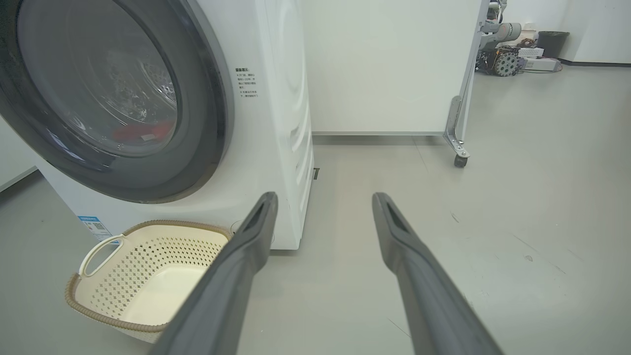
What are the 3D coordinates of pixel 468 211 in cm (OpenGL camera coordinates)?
(48.3, -5.0, -75.9)

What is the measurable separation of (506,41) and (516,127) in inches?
58.60

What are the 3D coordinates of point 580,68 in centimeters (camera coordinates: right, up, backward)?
(258.5, 122.5, -219.4)

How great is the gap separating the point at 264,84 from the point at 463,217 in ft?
2.250

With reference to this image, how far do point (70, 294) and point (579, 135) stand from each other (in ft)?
6.253

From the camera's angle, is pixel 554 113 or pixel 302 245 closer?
pixel 302 245

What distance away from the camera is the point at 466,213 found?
2.466 feet

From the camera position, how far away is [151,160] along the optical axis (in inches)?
18.22

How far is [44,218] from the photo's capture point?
84.2 cm

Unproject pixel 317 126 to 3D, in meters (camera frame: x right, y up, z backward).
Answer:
(0.011, 0.299, -1.064)

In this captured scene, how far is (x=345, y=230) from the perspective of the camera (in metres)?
0.723

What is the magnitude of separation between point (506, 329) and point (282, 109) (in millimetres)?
624

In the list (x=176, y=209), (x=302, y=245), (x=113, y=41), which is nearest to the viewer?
(x=113, y=41)

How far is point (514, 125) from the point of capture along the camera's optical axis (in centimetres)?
123.5

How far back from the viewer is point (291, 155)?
52.1 centimetres

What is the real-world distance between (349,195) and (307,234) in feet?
0.752

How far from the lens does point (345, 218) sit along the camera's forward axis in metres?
0.765

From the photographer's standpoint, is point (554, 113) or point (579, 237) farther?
point (554, 113)

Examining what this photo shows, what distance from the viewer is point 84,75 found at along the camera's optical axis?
1.503 feet

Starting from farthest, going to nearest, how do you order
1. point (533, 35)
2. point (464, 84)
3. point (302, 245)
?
point (533, 35)
point (464, 84)
point (302, 245)

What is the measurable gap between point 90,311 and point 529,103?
2176 mm

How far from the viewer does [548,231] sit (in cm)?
67.1

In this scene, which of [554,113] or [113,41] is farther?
[554,113]
